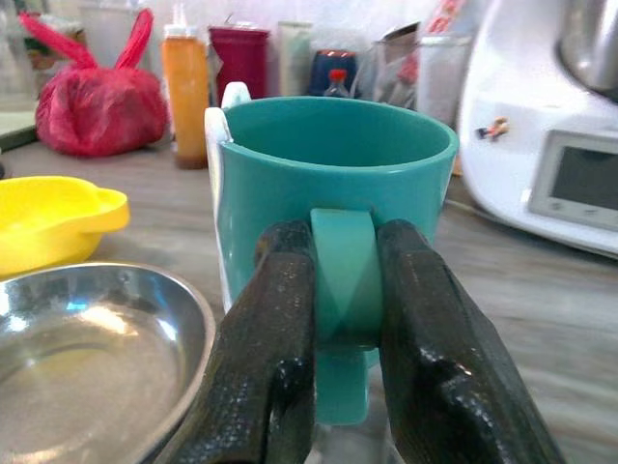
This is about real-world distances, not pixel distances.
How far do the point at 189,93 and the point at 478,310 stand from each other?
466 millimetres

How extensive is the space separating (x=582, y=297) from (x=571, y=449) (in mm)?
145

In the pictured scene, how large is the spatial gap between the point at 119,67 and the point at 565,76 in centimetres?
55.7

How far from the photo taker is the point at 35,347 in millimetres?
219

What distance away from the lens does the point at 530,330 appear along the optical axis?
25.6 centimetres

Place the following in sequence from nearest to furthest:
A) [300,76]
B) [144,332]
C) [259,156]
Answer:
[259,156] → [144,332] → [300,76]

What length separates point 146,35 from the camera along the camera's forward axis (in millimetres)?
582

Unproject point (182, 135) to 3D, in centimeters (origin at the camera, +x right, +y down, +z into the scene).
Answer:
(-15.6, -11.1, 48.4)

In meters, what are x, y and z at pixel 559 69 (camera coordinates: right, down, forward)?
(0.243, -0.151, 0.378)

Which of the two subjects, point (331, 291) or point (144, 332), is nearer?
point (331, 291)

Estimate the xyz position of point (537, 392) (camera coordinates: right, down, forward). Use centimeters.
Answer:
(12.4, 9.1, 21.1)

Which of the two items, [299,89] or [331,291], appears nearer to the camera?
[331,291]

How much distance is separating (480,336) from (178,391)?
0.556 feet

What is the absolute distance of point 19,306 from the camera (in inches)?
9.07

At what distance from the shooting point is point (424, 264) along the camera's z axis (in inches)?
2.86

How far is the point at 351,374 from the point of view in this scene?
0.295 ft

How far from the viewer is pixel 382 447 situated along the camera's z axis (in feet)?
0.59

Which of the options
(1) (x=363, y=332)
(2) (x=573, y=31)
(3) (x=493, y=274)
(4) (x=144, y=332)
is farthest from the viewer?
(2) (x=573, y=31)

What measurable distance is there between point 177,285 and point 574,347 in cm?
24.8

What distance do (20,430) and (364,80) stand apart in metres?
0.58

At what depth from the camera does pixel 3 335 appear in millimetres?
220

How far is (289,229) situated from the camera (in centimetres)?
9.2

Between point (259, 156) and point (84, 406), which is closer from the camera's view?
point (259, 156)
